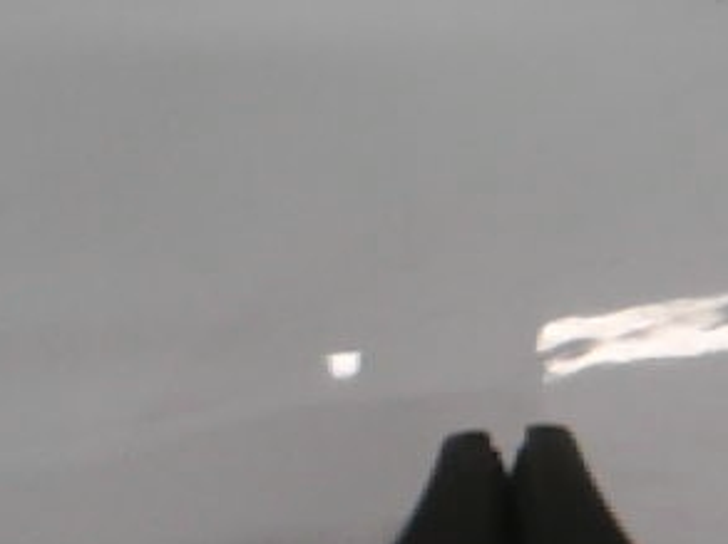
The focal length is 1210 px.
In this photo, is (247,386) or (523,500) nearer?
(523,500)

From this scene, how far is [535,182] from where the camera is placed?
0.169m

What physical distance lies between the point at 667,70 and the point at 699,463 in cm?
5.5

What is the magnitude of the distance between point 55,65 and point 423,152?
0.052m

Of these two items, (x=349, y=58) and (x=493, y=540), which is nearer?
(x=493, y=540)

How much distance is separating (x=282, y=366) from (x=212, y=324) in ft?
0.037

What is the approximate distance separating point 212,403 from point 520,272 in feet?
0.151

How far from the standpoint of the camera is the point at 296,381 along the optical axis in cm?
17.2

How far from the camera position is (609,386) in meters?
0.169

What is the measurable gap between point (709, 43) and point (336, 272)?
6.2 centimetres

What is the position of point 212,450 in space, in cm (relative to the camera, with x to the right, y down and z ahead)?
(-2.0, 2.4, 17.3)

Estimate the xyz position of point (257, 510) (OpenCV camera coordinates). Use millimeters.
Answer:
(-14, 32, 171)

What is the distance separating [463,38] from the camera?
6.63 inches

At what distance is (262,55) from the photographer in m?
0.171

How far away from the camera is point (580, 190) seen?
16.8cm

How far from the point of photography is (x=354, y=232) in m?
0.171

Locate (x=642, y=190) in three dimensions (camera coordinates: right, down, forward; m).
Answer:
(0.039, -0.011, 0.167)

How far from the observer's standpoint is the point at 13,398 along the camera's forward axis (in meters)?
0.175

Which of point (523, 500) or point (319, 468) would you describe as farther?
point (319, 468)

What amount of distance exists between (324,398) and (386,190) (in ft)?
0.099

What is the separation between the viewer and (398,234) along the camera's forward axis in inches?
6.71
